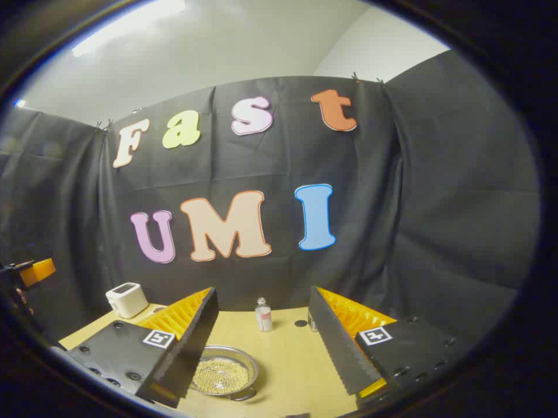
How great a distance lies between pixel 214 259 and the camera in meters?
0.77

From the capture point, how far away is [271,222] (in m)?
0.78

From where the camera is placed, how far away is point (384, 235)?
80.2 cm

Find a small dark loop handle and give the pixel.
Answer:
(239, 396)

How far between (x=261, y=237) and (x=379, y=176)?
629mm

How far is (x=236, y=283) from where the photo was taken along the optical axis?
777mm

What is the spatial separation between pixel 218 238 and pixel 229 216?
118 millimetres

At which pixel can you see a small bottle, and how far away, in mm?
(263,315), 600 mm

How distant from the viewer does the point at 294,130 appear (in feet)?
2.52

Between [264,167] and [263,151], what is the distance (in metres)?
0.08

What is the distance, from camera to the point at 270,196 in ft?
2.54

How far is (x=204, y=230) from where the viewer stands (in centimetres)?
75.8

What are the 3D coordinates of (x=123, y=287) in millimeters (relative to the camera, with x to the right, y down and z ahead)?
(-827, 478, 650)

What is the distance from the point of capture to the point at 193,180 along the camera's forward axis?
757mm

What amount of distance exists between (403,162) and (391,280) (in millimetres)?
676

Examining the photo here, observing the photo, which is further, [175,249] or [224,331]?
[175,249]

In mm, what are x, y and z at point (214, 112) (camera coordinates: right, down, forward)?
(-303, -542, 757)

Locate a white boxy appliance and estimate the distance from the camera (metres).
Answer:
(127,299), 0.577 metres

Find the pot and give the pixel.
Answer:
(223, 374)

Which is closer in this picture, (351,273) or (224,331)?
(224,331)
